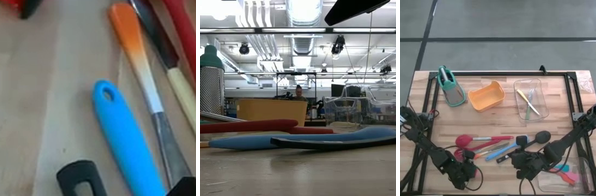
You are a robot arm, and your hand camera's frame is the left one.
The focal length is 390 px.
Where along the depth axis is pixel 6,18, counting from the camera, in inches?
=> I'd say 11.6 inches.
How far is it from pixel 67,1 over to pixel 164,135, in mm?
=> Roughly 128 millimeters in a straight line.
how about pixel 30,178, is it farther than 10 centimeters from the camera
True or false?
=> true
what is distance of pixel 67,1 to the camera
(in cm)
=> Roughly 31.5 centimeters.
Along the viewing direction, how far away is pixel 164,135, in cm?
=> 26.9 centimeters from the camera.
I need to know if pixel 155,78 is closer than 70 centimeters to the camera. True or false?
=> true
